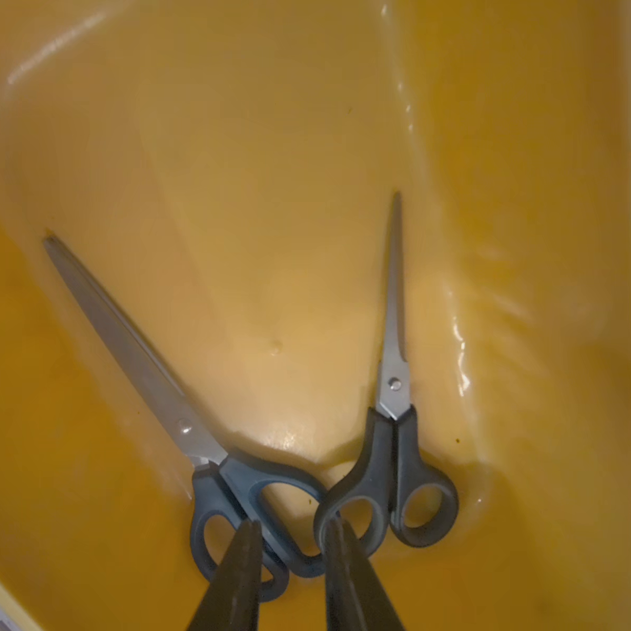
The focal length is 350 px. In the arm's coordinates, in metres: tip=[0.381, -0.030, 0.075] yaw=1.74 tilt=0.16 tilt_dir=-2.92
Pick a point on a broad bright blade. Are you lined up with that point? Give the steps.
Broad bright blade: at (145, 369)
Going straight down, the gripper lands at: (300, 413)
Error right in the image ≈ -0.062 m
Error up in the image ≈ 0.019 m
Image right, in the arm's axes = (cos(yaw), sin(yaw)) = (cos(1.74), sin(1.74)) = (-0.168, 0.986)
Image up, in the arm's axes = (-sin(yaw), cos(yaw)) = (-0.986, -0.168)
Move = error right × image right + error up × image up = -0.062 × (-0.168, 0.986) + 0.019 × (-0.986, -0.168) = (-0.008, -0.064) m
Target = tip + move = (0.381, -0.030) + (-0.008, -0.064) = (0.373, -0.094) m
Distance to move = √((-0.008)² + (-0.064)²) = 0.064 m
Lined up (within 0.02 m)? 0.064 ≥ 0.02, so no
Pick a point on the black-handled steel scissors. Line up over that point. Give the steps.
Black-handled steel scissors: at (232, 476)
Going straight down, the gripper lands at: (300, 413)
Error right in the image ≈ -0.029 m
Error up in the image ≈ -0.027 m
Image right, in the arm's axes = (cos(yaw), sin(yaw)) = (cos(1.74), sin(1.74)) = (-0.168, 0.986)
Image up, in the arm's axes = (-sin(yaw), cos(yaw)) = (-0.986, -0.168)
Move = error right × image right + error up × image up = -0.029 × (-0.168, 0.986) + (-0.027) × (-0.986, -0.168) = (0.031, -0.024) m
Target = tip + move = (0.381, -0.030) + (0.031, -0.024) = (0.412, -0.054) m
Distance to move = √(0.031² + (-0.024)²) = 0.039 m
Lined up to begin with (within 0.02 m)? 0.039 ≥ 0.02, so no
